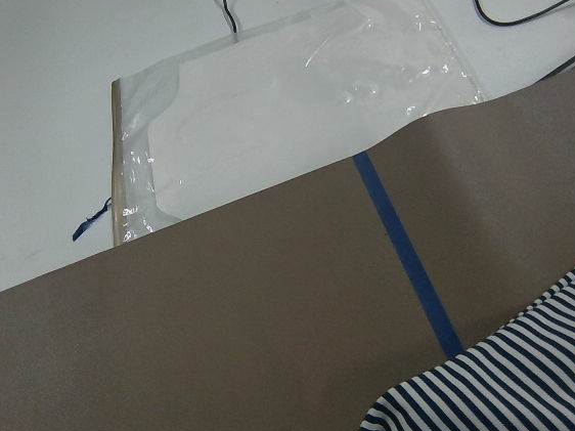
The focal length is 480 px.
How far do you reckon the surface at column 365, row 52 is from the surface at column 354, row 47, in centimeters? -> 1.6 centimeters
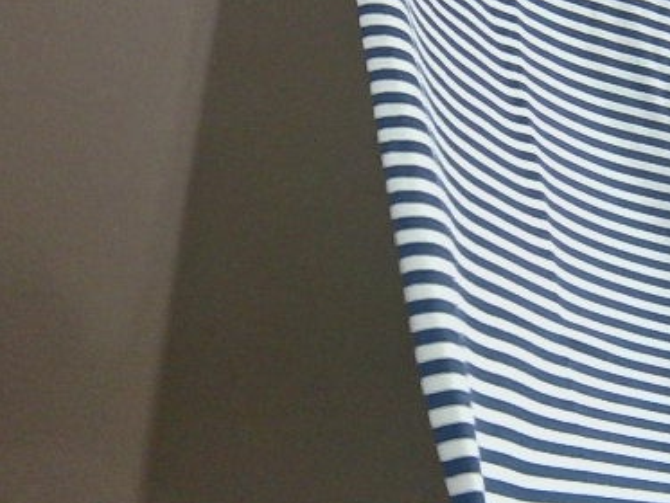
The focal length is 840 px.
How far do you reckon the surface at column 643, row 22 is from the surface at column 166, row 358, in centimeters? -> 19.5 centimeters
